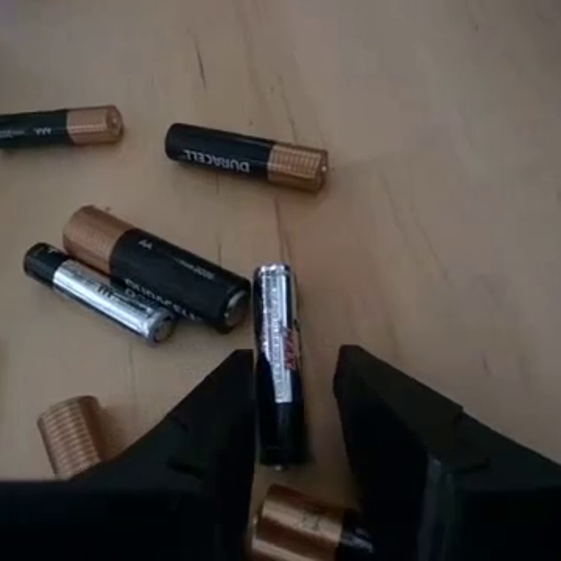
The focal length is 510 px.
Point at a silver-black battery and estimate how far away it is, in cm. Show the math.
Position in the image: (275, 351)
Opposite edges: (274, 263), (284, 466)
Span in pixels = sqrt((284 - 274)^2 + (466 - 263)^2) = 203 px
Physical span: about 4.2 cm
Distance from the camera = focal length * physical span / span in pixels = 510 * 4.2 / 203 = 10.6 cm
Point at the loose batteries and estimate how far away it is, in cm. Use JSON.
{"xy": [117, 281], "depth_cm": 12.1}
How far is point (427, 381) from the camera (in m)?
0.105
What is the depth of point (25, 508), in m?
0.035
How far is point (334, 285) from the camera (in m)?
0.117
